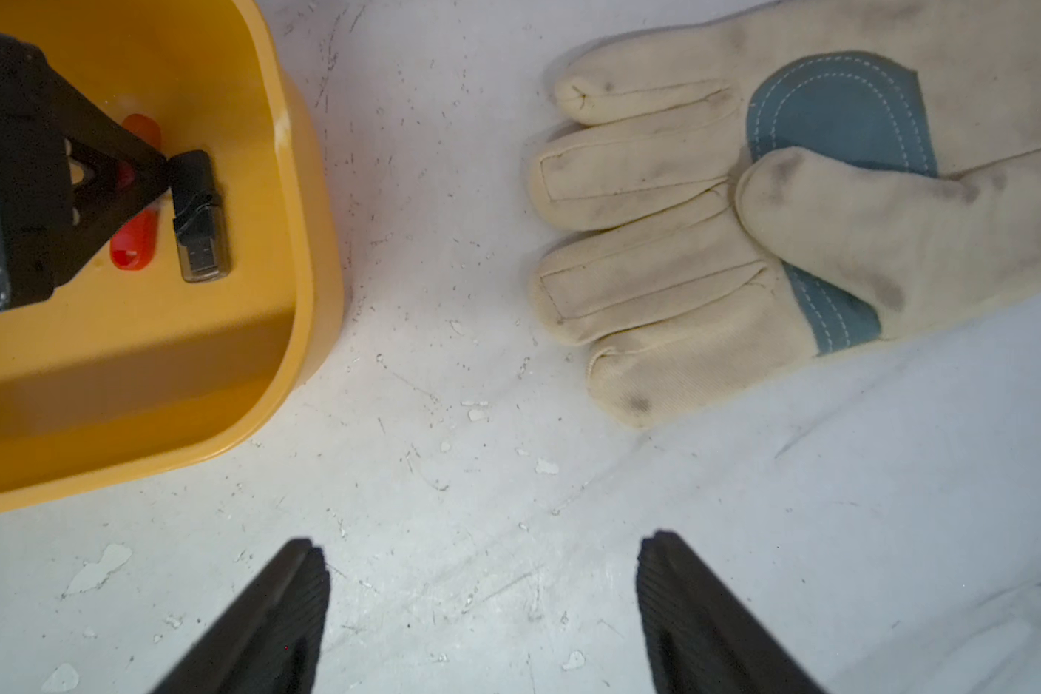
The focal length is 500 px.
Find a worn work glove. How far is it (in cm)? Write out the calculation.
Pixel: (863, 160)
Edges: (785, 1), (900, 338)
Apparent span = sqrt((900 - 785)^2 + (338 - 1)^2) = 356 px
Real span ≈ 13.5 cm
Depth = focal length * real span / apparent span = 500 * 13.5 / 356 = 19.0 cm
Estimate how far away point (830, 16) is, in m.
0.206
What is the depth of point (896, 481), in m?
0.200
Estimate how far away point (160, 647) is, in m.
0.221
